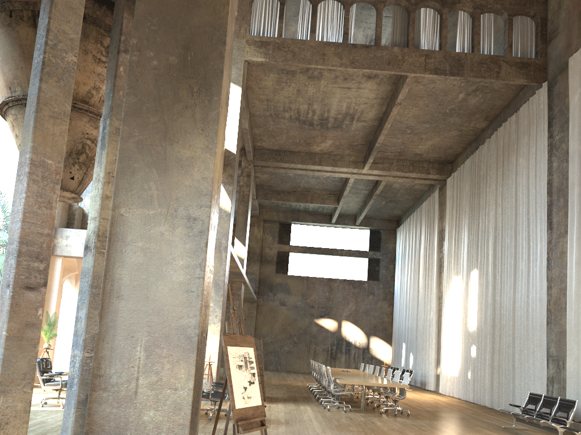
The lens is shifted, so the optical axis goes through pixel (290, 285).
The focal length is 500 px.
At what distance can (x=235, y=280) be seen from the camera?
1954 cm

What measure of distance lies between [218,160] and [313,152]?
15208 mm

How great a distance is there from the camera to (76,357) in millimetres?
6413

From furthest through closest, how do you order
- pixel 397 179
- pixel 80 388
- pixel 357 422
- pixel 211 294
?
1. pixel 397 179
2. pixel 211 294
3. pixel 357 422
4. pixel 80 388

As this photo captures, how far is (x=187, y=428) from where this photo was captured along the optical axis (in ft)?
17.1

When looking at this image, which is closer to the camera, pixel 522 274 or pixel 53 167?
pixel 53 167

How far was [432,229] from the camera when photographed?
21924mm

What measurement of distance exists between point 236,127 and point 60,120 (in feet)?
27.0

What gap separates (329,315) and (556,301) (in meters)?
17.7

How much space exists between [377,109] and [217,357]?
32.2ft

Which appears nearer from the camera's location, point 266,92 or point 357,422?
point 357,422

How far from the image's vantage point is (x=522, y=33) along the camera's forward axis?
540 inches

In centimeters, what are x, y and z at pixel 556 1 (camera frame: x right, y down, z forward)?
(691, -734, 1292)

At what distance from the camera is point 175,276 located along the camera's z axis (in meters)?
5.41

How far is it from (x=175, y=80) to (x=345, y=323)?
2423 cm

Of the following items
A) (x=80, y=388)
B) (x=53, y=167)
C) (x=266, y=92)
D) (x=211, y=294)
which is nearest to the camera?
(x=53, y=167)

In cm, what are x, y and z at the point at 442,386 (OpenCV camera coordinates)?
(583, 390, 1908)

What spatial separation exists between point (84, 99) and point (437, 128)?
13.0m

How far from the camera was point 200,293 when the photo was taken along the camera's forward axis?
5389 mm

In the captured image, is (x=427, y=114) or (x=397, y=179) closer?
(x=427, y=114)

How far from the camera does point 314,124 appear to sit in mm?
17818

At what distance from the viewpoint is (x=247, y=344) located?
5758mm

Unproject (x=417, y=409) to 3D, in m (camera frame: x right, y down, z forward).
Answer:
(3.46, 3.40, 13.60)
